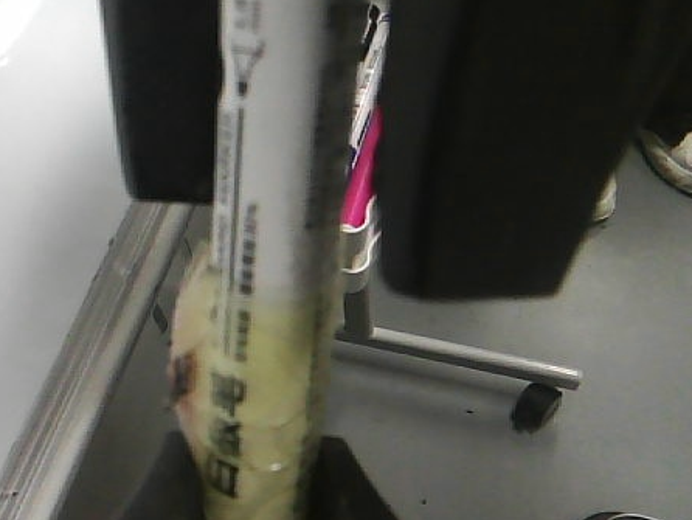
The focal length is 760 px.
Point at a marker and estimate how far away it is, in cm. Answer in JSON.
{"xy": [270, 244], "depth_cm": 8.4}
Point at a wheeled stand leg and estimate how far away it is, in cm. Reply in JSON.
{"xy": [520, 401], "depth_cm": 99.7}
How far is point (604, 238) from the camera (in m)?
1.096
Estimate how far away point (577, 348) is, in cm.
103.0
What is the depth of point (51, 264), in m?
0.214
